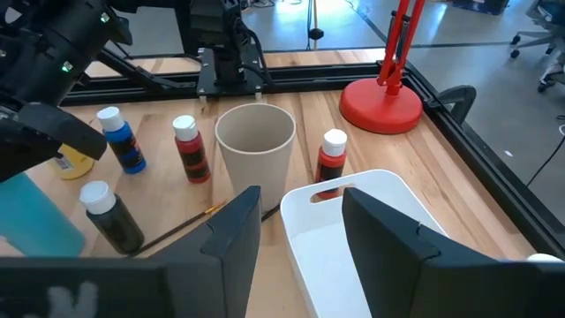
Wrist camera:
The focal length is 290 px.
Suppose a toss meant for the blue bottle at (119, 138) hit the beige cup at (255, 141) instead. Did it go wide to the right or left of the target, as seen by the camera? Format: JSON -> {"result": "right"}
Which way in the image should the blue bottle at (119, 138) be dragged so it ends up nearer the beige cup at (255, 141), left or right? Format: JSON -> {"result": "right"}
